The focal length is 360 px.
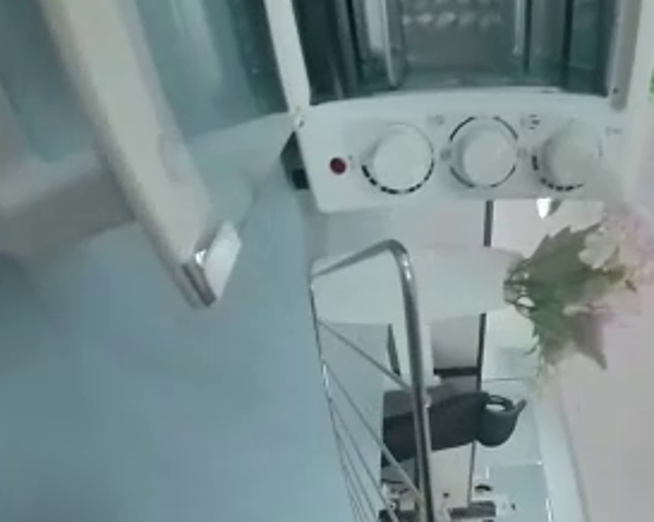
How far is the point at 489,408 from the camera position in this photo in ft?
3.19

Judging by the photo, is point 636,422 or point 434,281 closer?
point 434,281

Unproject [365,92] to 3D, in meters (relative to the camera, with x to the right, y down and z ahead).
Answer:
(0.023, -0.124, 0.271)

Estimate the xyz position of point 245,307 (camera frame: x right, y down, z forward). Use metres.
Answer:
(-0.051, 0.027, 0.231)

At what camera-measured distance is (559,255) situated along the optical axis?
24.3 cm

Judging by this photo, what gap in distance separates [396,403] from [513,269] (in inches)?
33.93

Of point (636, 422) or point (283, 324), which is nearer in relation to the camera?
point (283, 324)

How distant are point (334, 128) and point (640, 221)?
0.23 meters

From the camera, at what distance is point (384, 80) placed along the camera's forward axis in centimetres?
27.4

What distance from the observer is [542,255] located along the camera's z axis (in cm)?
26.0

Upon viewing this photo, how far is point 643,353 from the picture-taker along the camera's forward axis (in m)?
2.98

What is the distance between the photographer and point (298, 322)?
0.31 meters

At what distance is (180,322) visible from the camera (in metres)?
0.17

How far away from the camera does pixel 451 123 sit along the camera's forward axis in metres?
0.25

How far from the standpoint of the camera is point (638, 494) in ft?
6.23

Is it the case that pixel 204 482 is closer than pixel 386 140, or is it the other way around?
pixel 204 482

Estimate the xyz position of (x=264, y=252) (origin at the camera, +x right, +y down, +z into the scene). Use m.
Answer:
(-0.044, -0.006, 0.269)

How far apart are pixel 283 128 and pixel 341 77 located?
0.06 m

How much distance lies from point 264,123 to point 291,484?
0.27 meters

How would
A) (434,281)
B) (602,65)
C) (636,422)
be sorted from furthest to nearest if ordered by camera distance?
(636,422)
(434,281)
(602,65)

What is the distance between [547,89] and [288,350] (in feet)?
0.90

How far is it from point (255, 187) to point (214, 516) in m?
0.21

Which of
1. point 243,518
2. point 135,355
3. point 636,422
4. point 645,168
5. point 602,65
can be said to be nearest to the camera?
point 135,355
